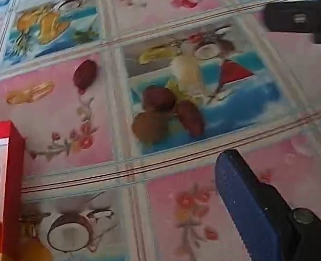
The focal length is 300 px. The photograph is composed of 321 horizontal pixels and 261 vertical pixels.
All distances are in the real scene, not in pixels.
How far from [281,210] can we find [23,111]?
24.7cm

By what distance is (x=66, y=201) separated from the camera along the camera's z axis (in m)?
0.21

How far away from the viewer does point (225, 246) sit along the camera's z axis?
0.581 feet

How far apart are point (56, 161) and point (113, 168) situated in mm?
48

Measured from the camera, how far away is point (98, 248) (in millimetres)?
186

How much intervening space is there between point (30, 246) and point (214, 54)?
222 mm

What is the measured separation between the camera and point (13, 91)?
278 mm

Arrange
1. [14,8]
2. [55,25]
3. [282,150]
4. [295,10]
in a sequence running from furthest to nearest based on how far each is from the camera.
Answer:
[14,8], [55,25], [282,150], [295,10]

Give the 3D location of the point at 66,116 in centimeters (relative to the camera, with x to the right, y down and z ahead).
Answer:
(-8.2, -1.2, 25.3)

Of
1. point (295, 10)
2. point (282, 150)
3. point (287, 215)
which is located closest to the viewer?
point (287, 215)

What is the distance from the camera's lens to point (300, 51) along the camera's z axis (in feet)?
0.84

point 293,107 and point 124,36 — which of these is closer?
point 293,107

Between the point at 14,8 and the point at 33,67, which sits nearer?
the point at 33,67

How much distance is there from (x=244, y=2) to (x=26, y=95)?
0.836 ft

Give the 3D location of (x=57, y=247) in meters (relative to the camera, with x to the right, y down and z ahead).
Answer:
(-0.066, 0.083, 0.188)

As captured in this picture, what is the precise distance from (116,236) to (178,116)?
0.10 m

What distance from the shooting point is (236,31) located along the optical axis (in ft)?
0.92

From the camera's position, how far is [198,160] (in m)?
0.21

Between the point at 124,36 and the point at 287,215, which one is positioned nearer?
the point at 287,215

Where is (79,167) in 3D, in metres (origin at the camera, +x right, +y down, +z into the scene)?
(-0.061, 0.030, 0.223)

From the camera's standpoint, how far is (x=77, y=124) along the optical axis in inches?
9.73

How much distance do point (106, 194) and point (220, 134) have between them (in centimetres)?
9.4

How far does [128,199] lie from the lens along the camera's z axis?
0.671 ft
